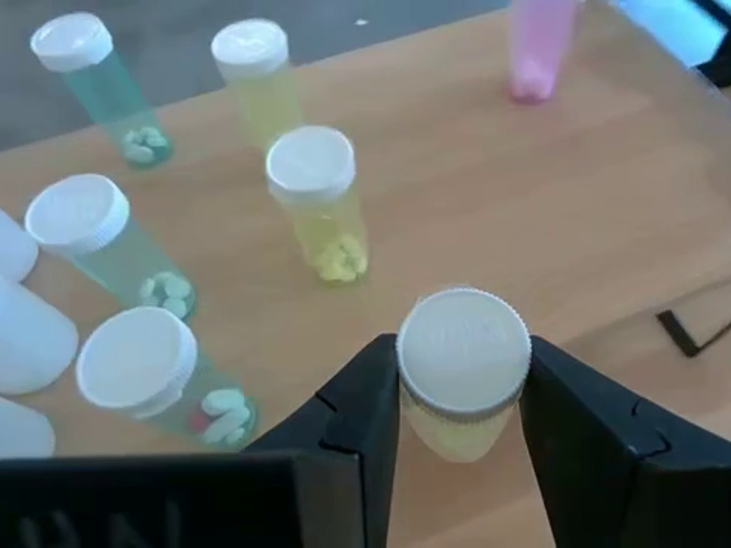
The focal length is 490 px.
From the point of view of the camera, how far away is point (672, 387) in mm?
299

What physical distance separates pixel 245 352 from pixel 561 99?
0.191 meters

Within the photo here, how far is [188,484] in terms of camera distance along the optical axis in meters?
0.037

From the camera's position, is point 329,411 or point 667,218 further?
point 667,218

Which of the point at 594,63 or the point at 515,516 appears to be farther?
the point at 515,516

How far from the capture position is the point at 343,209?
0.527 feet

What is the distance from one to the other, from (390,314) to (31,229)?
0.116 meters

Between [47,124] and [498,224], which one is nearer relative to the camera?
[498,224]

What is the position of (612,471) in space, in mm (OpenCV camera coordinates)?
(31, 25, 59)

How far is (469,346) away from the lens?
9.5cm

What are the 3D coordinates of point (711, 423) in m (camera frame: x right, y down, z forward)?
(0.216, 0.094, 0.284)

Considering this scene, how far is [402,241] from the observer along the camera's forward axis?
207mm

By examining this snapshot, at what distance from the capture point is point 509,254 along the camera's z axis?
197 mm

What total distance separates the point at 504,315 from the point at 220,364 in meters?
0.125

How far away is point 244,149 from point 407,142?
7.9 centimetres

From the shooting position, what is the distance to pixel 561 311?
181 millimetres

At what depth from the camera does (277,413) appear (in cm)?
17.5

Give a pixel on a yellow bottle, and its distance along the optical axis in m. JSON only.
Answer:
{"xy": [465, 358], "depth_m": 0.093}
